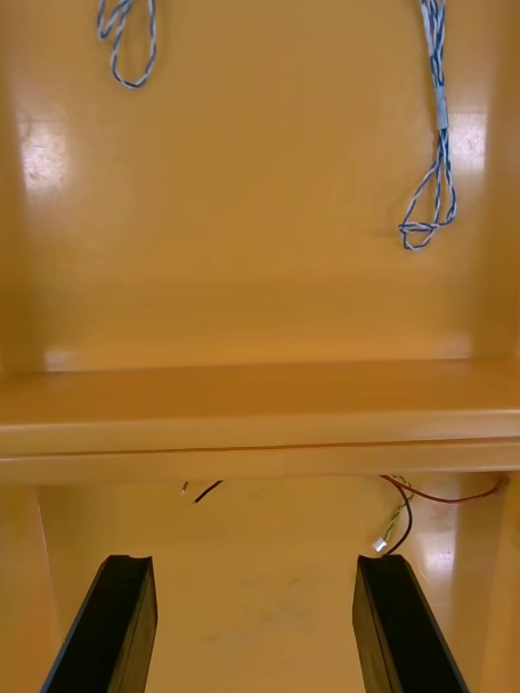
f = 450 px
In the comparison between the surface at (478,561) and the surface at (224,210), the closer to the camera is the surface at (224,210).
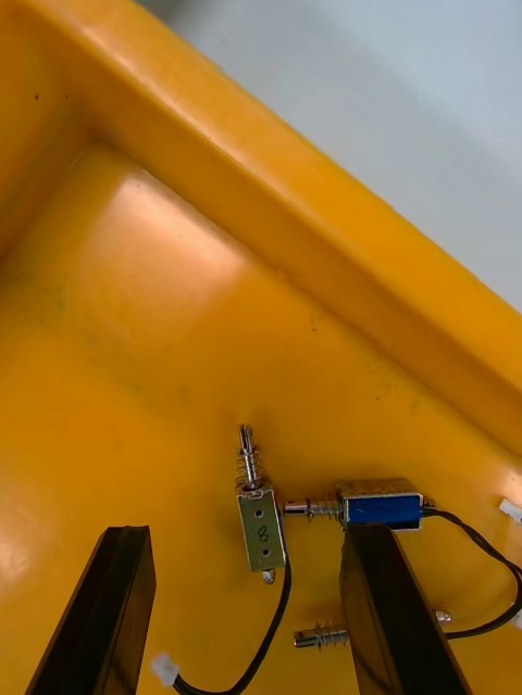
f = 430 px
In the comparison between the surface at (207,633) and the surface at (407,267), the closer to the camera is the surface at (407,267).
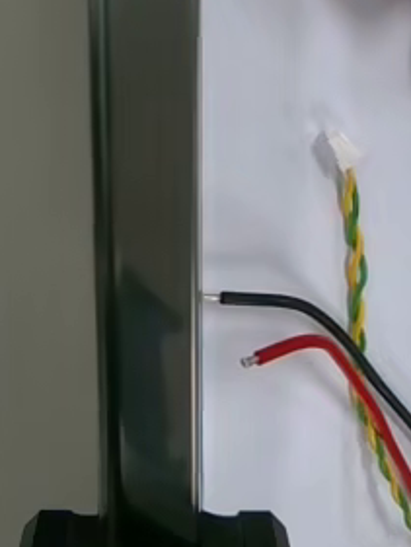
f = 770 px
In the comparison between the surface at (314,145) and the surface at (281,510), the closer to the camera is the surface at (314,145).
